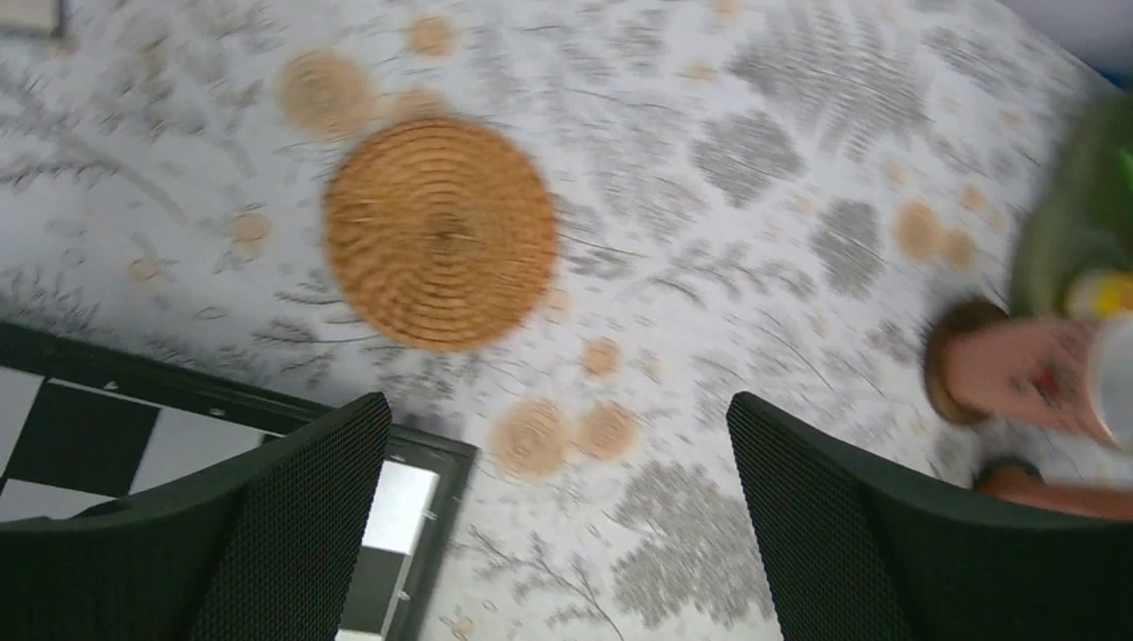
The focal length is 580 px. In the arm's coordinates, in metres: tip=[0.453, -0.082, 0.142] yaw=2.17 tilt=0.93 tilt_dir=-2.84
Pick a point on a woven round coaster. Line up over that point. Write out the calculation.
Woven round coaster: pixel (438, 200)
Going straight down, the gripper lands at: (461, 365)
Offset right in the picture ~ -0.012 m
Offset up in the picture ~ 0.076 m
Picture right, in the arm's axes = (cos(yaw), sin(yaw)) = (cos(2.17), sin(2.17)) = (-0.564, 0.826)
Picture up, in the arm's axes = (-sin(yaw), cos(yaw)) = (-0.826, -0.564)
Move = offset right * picture right + offset up * picture up = -0.012 * (-0.564, 0.826) + 0.076 * (-0.826, -0.564) = (-0.056, -0.053) m
New position = tip + move = (0.453, -0.082) + (-0.056, -0.053) = (0.397, -0.135) m
Distance to move = sqrt((-0.056)**2 + (-0.053)**2) = 0.077 m
Already lined up (within 0.02 m)? 0.077 >= 0.02, so no
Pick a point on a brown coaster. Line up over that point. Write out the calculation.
Brown coaster: pixel (977, 313)
Going straight down, the gripper lands at: (461, 365)
Offset right in the picture ~ 0.349 m
Offset up in the picture ~ 0.029 m
Picture right, in the arm's axes = (cos(yaw), sin(yaw)) = (cos(2.17), sin(2.17)) = (-0.564, 0.826)
Picture up, in the arm's axes = (-sin(yaw), cos(yaw)) = (-0.826, -0.564)
Move = offset right * picture right + offset up * picture up = 0.349 * (-0.564, 0.826) + 0.029 * (-0.826, -0.564) = (-0.221, 0.272) m
New position = tip + move = (0.453, -0.082) + (-0.221, 0.272) = (0.232, 0.190) m
Distance to move = sqrt((-0.221)**2 + 0.272**2) = 0.350 m
Already lined up (within 0.02 m)? 0.350 >= 0.02, so no
